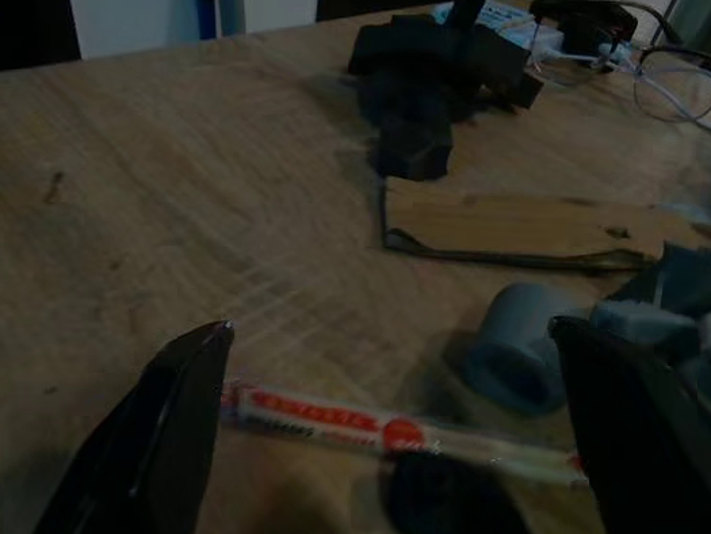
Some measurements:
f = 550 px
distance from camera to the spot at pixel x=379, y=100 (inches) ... 10.9
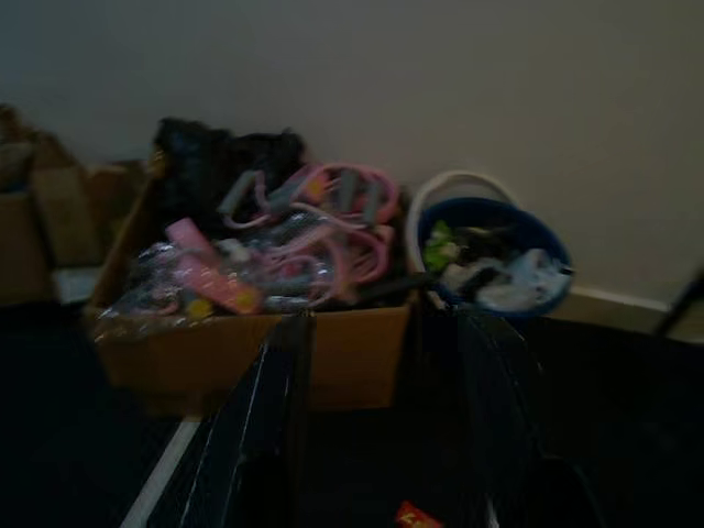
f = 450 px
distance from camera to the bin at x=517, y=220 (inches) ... 35.9
